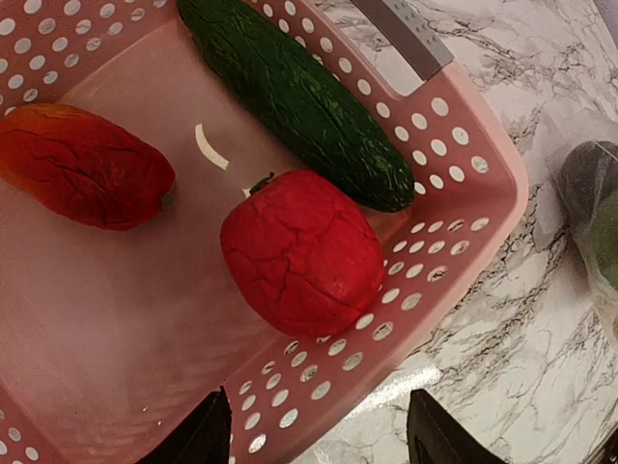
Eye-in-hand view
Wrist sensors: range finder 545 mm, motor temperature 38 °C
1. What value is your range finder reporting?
My range finder is reporting 545 mm.
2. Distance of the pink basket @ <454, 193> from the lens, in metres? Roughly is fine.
0.14
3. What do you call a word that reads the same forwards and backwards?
A palindrome
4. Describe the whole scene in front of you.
A pink plastic basket with rows of round holes sits on a white marble-patterned surface. Inside it are a long dark green cucumber-like item, a round red tomato-like item and a reddish-orange elongated item. Something dark and green in what looks like clear plastic is at the right edge, and two dark gripper fingers show at the bottom.
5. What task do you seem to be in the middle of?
I seem to be sorting toy or real produce into or out of a basket.
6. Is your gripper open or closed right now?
It is open.
